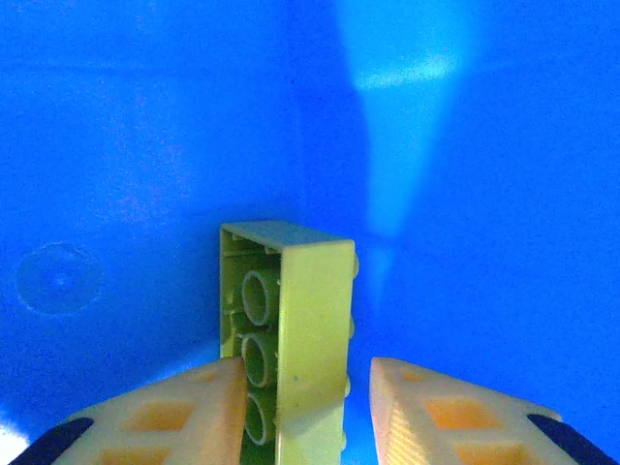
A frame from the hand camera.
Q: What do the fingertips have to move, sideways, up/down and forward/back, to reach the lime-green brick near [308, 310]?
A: 0.0cm right, 2.2cm up and 0.2cm back to get there.
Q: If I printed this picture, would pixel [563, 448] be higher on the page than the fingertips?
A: No.
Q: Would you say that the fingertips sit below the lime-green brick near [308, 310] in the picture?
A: Yes.
